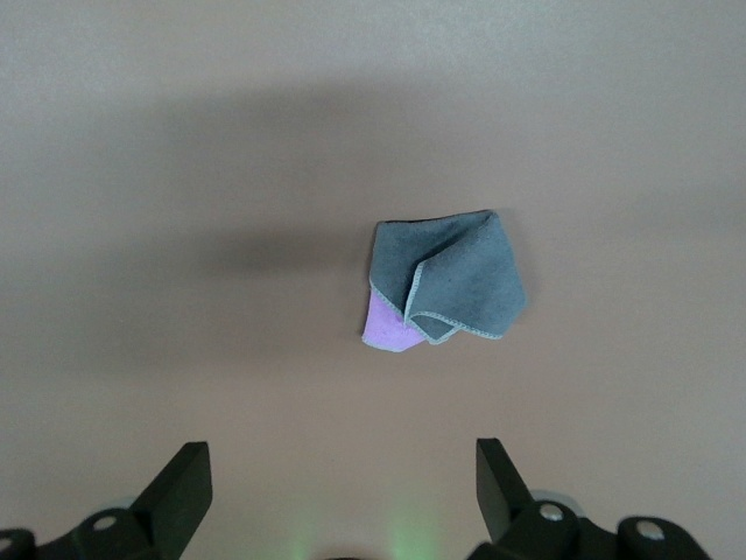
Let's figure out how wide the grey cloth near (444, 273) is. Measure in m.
0.132 m, roughly.
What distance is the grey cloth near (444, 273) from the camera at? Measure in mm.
Close to 392 mm.
